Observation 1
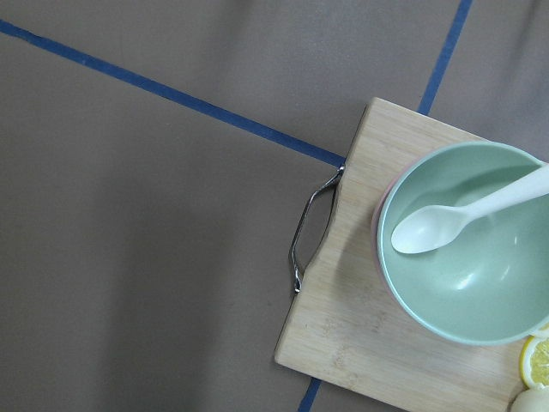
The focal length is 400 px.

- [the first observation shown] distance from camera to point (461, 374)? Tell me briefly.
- Roughly 33.9 cm from the viewpoint.
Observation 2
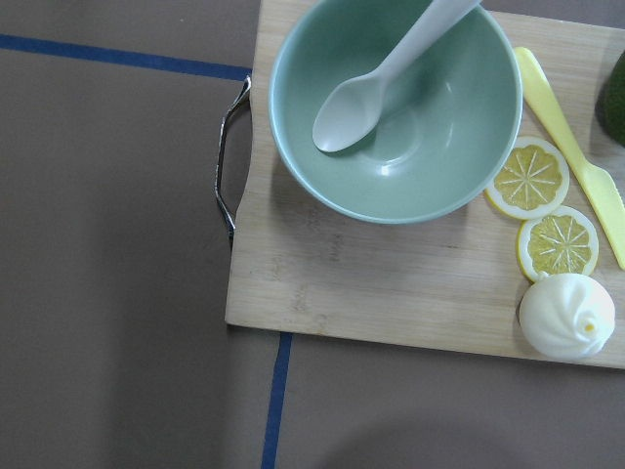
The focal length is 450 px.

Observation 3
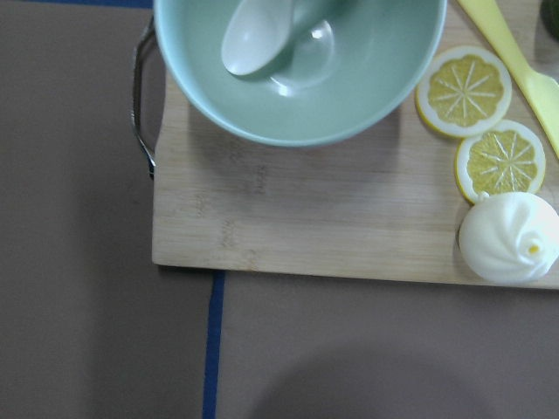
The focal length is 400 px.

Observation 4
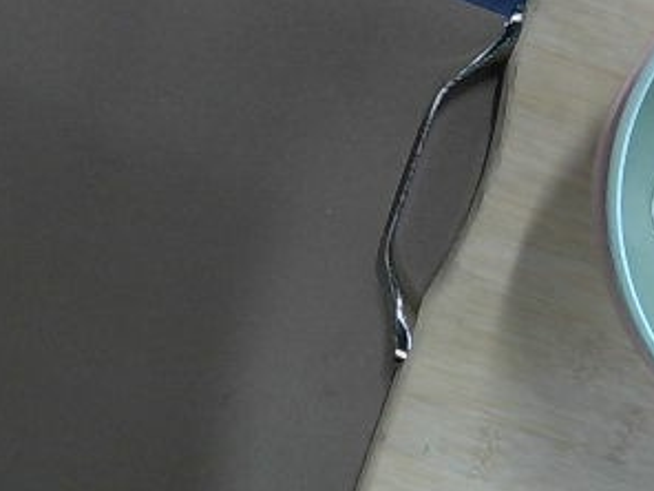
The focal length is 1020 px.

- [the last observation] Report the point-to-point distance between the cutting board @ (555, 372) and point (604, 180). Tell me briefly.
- Around 8.9 cm, point to point.
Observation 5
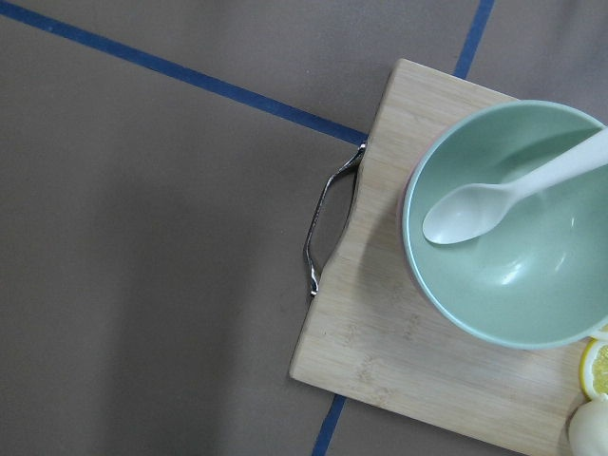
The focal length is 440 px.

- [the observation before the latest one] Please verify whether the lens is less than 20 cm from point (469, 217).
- nope
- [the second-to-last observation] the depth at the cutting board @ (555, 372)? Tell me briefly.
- About 31.7 cm from the camera.
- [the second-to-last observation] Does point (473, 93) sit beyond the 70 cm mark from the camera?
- nope
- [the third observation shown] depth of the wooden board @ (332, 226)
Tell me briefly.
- Roughly 27.1 cm.
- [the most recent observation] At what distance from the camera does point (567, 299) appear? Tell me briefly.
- Approximately 26.1 cm.
